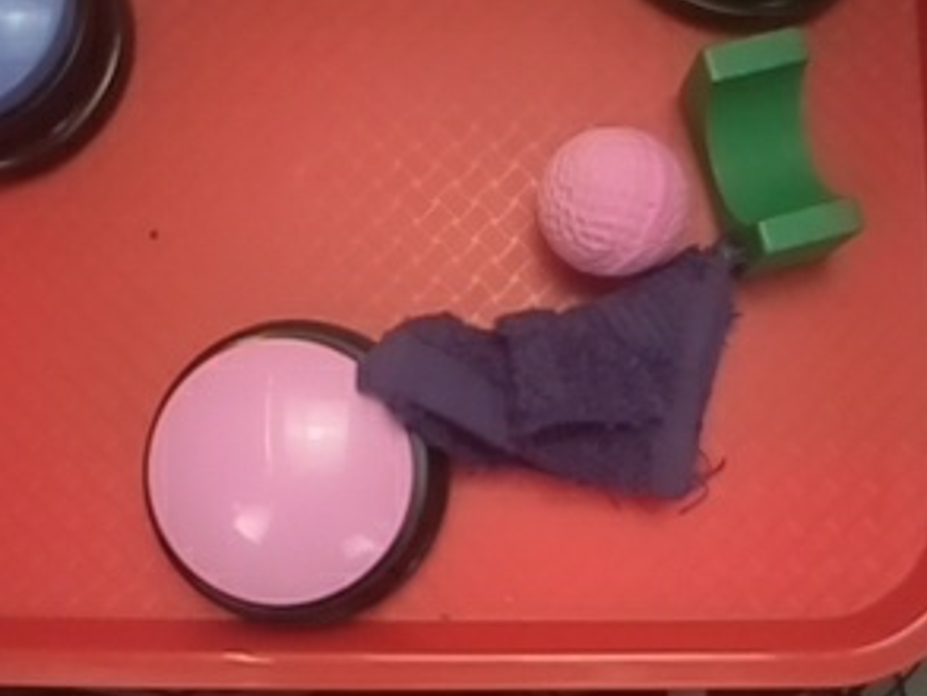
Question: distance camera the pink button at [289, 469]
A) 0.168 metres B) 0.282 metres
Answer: B

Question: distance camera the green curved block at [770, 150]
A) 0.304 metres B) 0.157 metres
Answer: A

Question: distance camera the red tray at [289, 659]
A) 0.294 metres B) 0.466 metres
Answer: A

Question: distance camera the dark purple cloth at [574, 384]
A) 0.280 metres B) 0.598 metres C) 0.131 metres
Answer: A

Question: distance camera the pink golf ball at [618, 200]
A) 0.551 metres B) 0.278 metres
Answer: B

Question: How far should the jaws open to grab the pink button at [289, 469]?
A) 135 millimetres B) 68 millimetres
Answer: B

